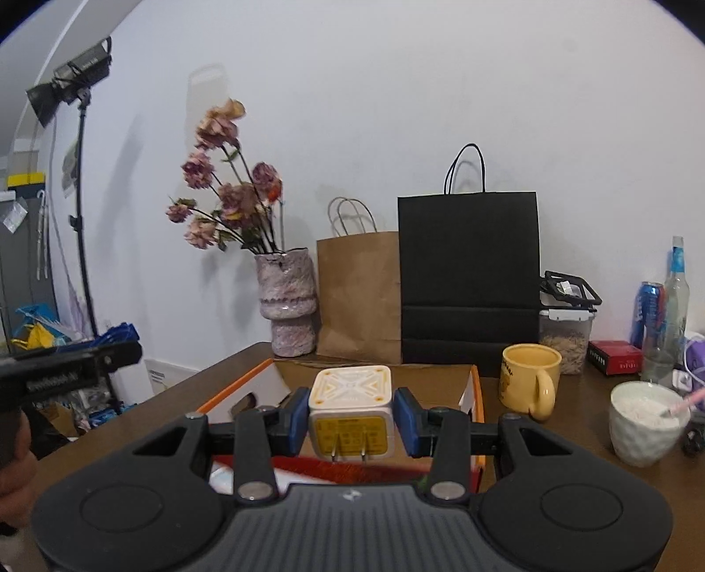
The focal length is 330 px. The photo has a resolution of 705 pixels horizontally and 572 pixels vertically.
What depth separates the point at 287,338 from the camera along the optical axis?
73.8 cm

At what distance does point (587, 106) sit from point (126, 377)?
208.2 cm

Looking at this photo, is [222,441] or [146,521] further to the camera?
[222,441]

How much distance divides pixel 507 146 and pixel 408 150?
209mm

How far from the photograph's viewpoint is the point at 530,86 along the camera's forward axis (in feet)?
1.551

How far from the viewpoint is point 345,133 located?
665 millimetres

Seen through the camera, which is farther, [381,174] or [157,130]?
[157,130]

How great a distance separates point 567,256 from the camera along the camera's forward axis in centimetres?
54.7

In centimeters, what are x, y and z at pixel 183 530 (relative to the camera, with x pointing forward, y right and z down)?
(4.0, -2.8, 3.5)

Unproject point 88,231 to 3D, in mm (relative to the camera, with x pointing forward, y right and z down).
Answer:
(1304, -1440, -468)

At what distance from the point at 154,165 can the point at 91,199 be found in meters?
0.710

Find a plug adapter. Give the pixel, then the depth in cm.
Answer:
(350, 411), 12.3 cm

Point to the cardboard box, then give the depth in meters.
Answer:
(476, 387), 0.378 meters

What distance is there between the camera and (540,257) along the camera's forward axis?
1.875 ft

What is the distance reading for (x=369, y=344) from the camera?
2.219 feet

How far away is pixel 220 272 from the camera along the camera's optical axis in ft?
3.044

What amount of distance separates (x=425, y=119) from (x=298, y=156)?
320 mm

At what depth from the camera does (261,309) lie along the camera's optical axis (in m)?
0.728

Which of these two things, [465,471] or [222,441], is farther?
[222,441]
